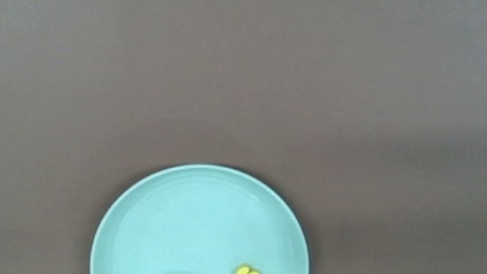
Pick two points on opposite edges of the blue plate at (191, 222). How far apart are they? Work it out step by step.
Real size ≈ 19.6 cm
Edge pixels: (91, 267), (307, 267)
Size in the image = 307 - 91 = 216 px
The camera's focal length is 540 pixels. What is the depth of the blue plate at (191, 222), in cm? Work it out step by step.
Depth = focal length × real size / size in the image = 540 × 19.6 / 216 = 49.0 cm
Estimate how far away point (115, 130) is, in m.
0.49
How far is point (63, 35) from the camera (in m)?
0.47
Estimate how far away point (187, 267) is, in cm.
51.2
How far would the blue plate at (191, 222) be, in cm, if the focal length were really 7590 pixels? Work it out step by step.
Depth = focal length × real size / size in the image = 7590 × 19.6 / 216 = 688.7 cm
